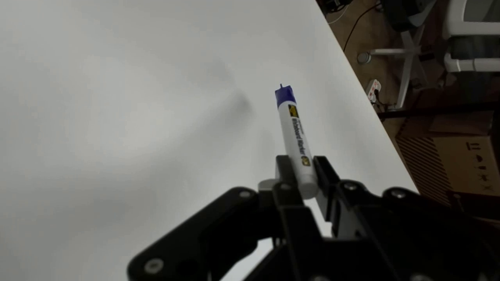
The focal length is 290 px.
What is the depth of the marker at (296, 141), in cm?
17.7
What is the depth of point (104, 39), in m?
0.214
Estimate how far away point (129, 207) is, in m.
0.224
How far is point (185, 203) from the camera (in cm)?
25.2
